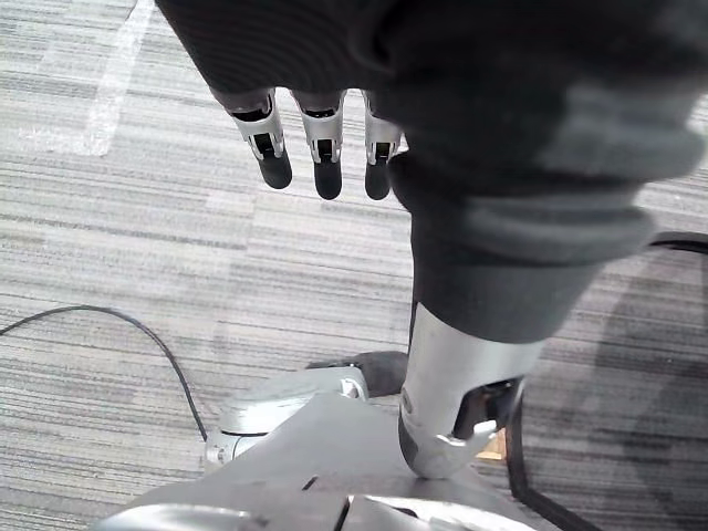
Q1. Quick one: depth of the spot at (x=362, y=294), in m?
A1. 0.524 metres

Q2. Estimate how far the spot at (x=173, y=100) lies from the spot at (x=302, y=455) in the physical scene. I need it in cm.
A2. 65.1 centimetres

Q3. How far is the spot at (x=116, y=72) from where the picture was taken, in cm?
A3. 57.2 centimetres

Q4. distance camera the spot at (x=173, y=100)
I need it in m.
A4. 0.571 metres

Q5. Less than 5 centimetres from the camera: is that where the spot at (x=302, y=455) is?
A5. no

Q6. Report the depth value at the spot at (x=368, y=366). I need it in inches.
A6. 19.6 inches

